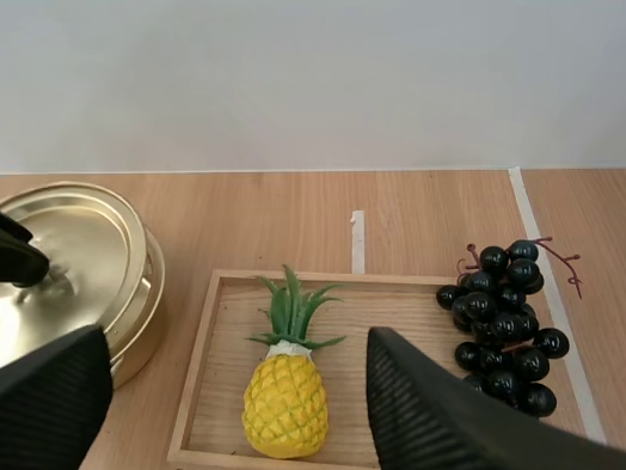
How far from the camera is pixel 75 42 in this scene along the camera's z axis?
0.403m

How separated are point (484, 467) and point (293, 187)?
45.2 cm

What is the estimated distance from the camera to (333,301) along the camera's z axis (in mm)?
405

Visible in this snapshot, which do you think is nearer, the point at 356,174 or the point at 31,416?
the point at 31,416

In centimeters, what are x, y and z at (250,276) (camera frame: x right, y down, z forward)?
(-5.6, 3.7, 41.0)

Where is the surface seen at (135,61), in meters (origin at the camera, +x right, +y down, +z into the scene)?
(-0.165, -0.162, 0.417)

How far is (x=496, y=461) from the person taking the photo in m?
0.060

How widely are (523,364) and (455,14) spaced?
0.877 ft

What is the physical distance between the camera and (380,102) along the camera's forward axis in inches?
17.36

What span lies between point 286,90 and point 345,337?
9.18 inches

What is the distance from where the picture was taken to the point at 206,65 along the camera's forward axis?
41.7cm

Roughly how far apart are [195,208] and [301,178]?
4.75 inches

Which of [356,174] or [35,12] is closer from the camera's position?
[35,12]

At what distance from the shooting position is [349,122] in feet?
1.514

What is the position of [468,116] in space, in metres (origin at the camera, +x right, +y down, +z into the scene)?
(0.150, -0.114, 0.449)

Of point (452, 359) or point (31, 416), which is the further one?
point (452, 359)

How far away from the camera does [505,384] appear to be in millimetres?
310

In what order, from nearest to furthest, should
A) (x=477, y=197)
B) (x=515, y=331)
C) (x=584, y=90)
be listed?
(x=515, y=331)
(x=584, y=90)
(x=477, y=197)

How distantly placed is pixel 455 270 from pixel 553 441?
375 mm

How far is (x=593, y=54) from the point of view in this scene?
0.391 m

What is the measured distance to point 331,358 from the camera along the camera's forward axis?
0.375m

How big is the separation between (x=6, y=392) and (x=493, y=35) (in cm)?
41.2

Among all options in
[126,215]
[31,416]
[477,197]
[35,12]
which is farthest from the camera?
[477,197]
